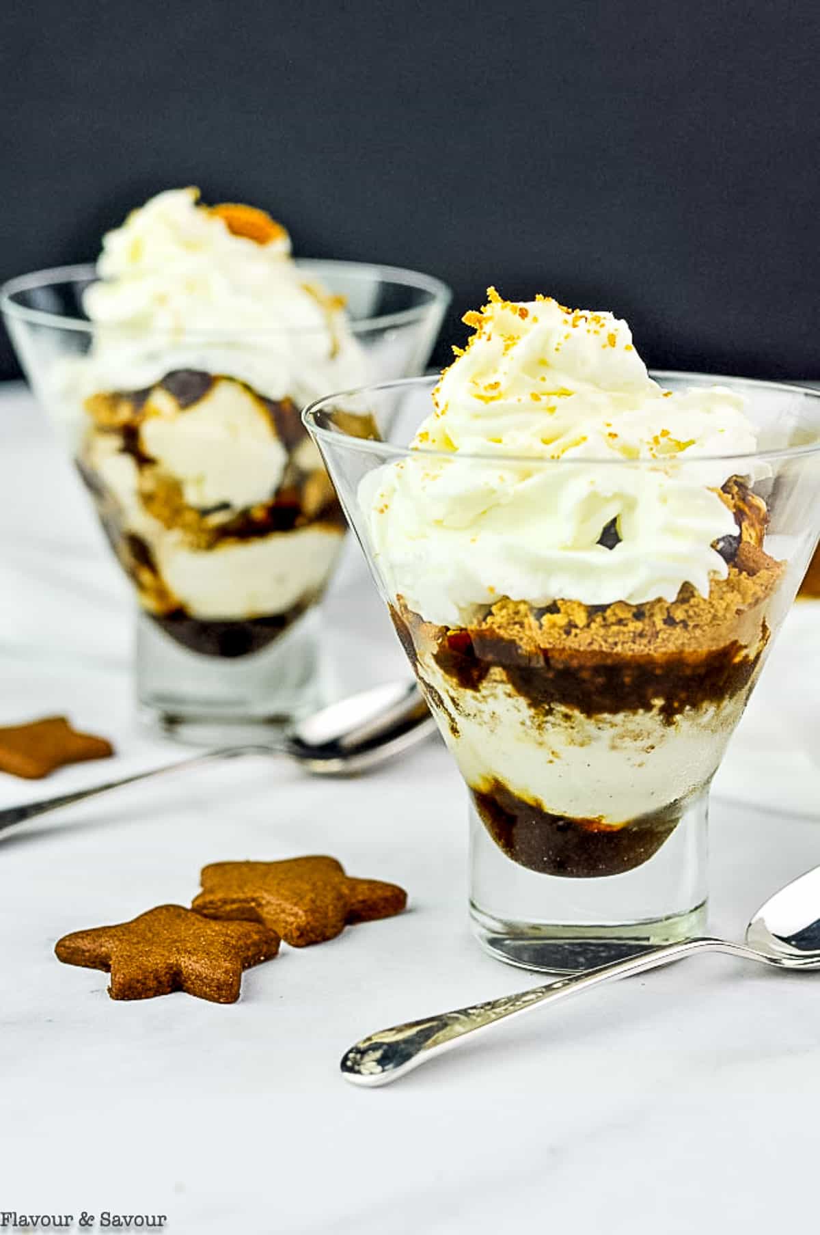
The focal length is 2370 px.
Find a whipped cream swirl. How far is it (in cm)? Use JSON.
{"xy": [556, 471], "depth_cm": 42.4}
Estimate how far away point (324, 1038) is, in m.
0.430
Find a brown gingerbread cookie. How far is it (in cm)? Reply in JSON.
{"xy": [171, 955], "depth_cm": 45.1}
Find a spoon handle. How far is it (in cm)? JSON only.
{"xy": [473, 1019], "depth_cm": 41.8}
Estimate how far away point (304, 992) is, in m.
0.450
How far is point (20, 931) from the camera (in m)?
0.477
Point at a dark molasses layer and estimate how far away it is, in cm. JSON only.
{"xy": [600, 674], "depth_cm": 43.2}
